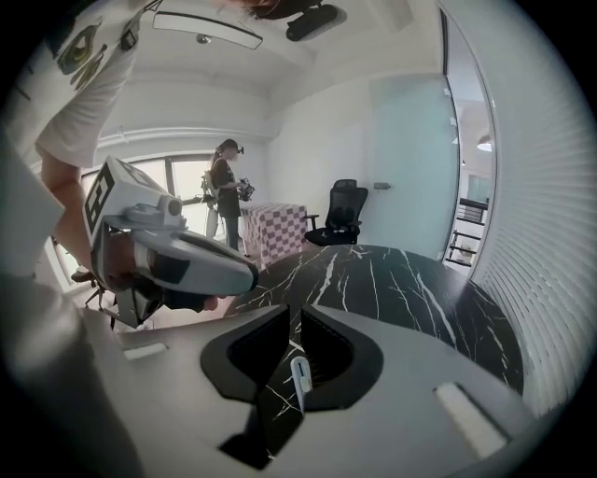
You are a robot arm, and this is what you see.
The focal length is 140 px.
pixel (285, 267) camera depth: 520 millimetres
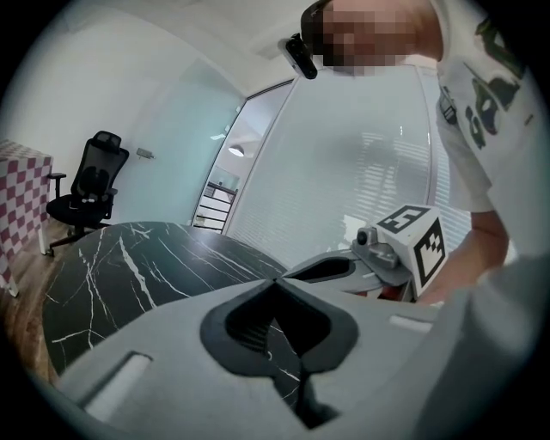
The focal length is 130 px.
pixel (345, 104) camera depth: 659 millimetres
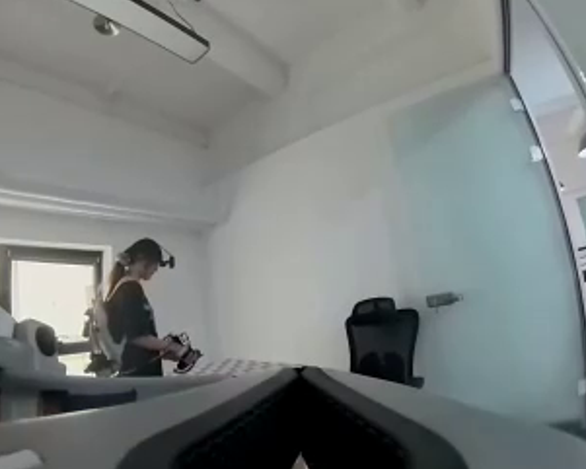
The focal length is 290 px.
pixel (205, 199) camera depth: 3273 millimetres
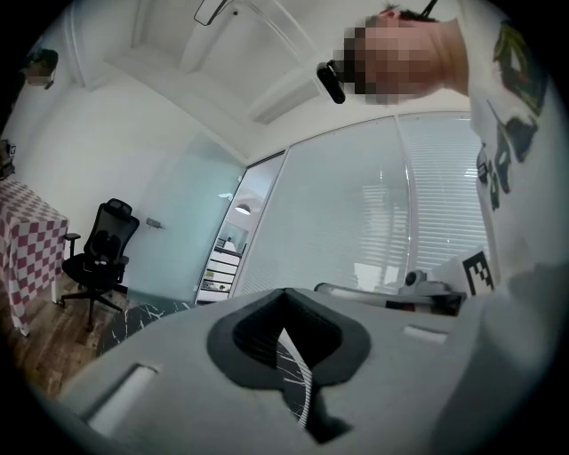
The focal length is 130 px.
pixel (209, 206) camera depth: 1722 millimetres
